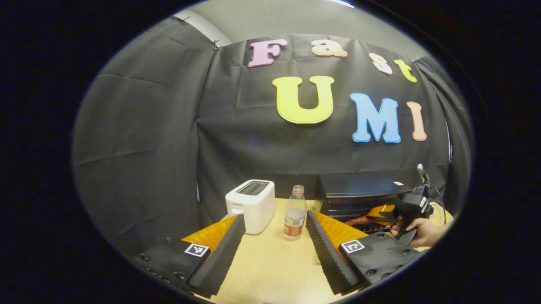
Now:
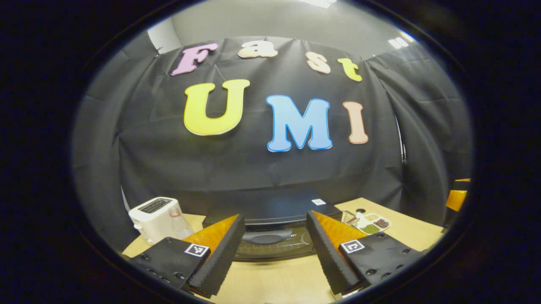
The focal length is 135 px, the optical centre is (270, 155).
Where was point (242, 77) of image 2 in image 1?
[325, 74]
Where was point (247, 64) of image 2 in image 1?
[325, 62]
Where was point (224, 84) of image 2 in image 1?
[311, 79]
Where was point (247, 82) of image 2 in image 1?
[331, 79]
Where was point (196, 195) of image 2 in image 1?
[285, 178]
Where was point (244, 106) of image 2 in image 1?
[333, 100]
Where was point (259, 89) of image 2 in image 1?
[339, 85]
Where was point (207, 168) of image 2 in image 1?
[301, 154]
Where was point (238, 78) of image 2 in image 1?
[322, 75]
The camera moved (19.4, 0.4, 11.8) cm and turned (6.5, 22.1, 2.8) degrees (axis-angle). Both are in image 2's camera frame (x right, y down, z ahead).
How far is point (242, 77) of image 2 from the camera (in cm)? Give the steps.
Match in image 1: (325, 74)
Lens distortion: too large to triangulate
Depth by eye: about 63.9 cm
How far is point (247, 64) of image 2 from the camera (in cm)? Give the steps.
Match in image 1: (325, 62)
Lens distortion: too large to triangulate
Depth by eye: about 64.3 cm
